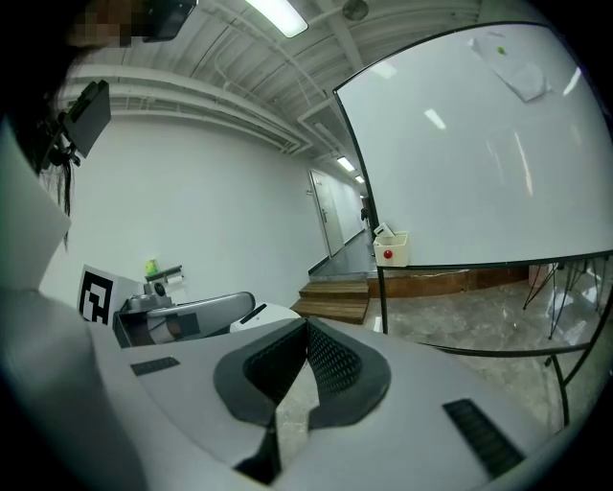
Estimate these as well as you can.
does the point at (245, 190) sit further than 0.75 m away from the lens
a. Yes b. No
a. Yes
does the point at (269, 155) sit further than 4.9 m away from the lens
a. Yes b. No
b. No
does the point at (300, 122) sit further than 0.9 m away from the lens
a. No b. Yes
b. Yes
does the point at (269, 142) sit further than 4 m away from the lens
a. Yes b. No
b. No
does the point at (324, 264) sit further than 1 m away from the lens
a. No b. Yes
b. Yes
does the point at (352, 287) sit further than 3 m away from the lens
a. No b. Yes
a. No
